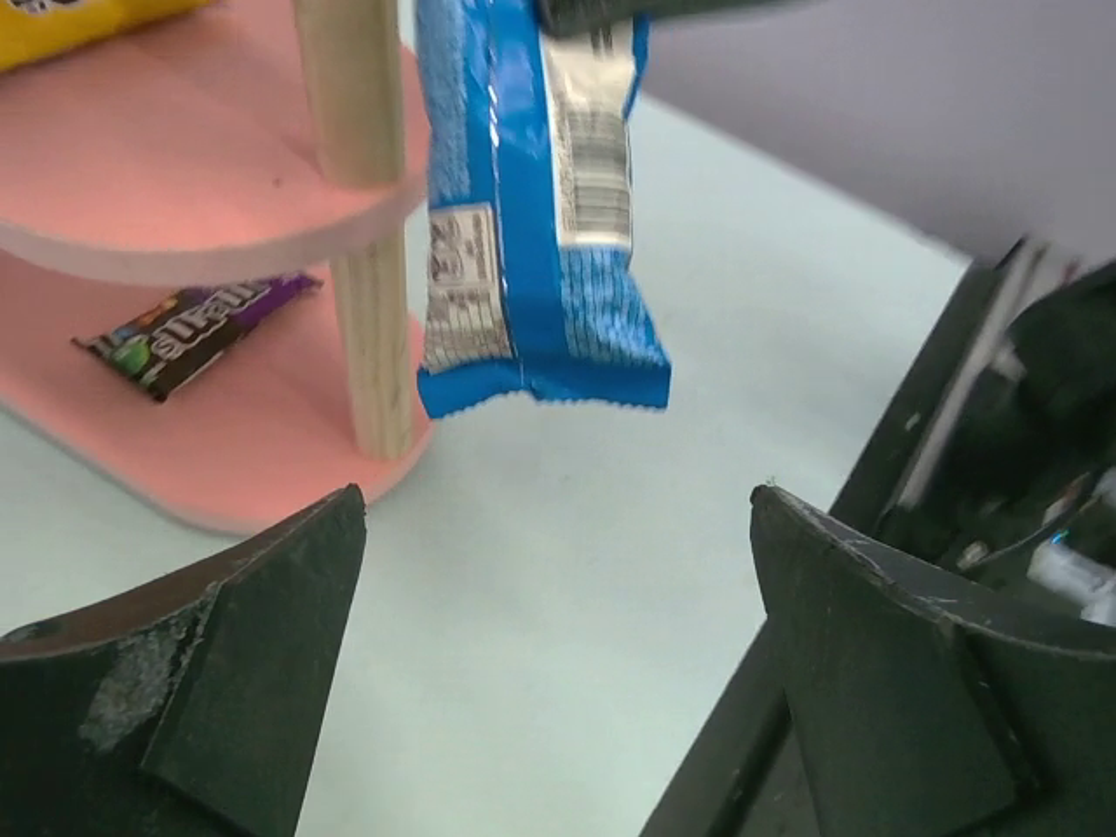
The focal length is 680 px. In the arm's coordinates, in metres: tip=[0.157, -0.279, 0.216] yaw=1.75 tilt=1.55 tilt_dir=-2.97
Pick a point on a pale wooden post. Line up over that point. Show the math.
Pale wooden post: pixel (375, 340)
Where the gripper would land: (504, 743)
Error right in the image ≈ -0.068 m
Error up in the image ≈ 0.131 m
Image right, in the arm's axes = (cos(yaw), sin(yaw)) = (cos(1.75), sin(1.75)) = (-0.178, 0.984)
Image up, in the arm's axes = (-sin(yaw), cos(yaw)) = (-0.984, -0.178)
Move = error right × image right + error up × image up = -0.068 × (-0.178, 0.984) + 0.131 × (-0.984, -0.178) = (-0.117, -0.090) m
New position = tip + move = (0.157, -0.279) + (-0.117, -0.090) = (0.040, -0.369) m
Length of the move = √((-0.117)² + (-0.090)²) = 0.148 m
Lined up before moving (within 0.02 m)? 0.148 ≥ 0.02, so no
